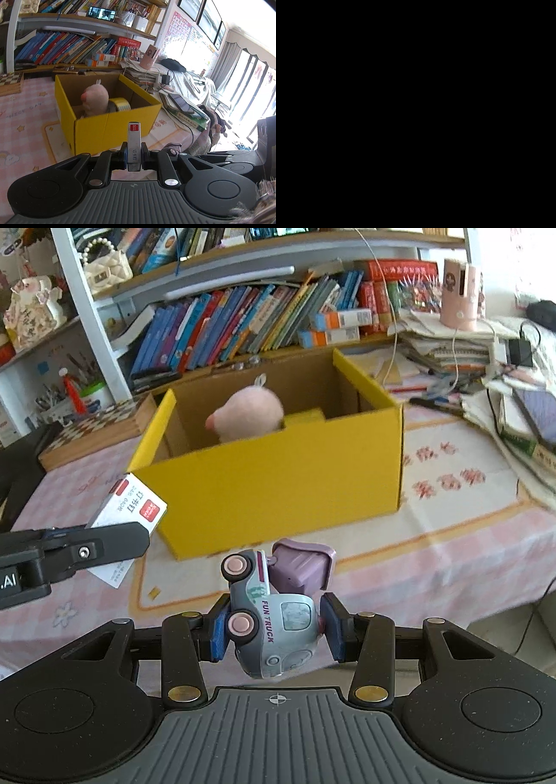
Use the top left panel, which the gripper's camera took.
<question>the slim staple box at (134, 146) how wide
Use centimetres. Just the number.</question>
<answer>1.4</answer>
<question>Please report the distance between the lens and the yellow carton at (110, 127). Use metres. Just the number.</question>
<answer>0.265</answer>
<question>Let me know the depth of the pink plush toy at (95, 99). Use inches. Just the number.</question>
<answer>12.8</answer>
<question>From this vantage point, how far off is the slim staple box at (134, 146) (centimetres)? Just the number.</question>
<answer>12.1</answer>
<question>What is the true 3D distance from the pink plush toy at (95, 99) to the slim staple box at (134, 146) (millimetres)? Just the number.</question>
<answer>236</answer>
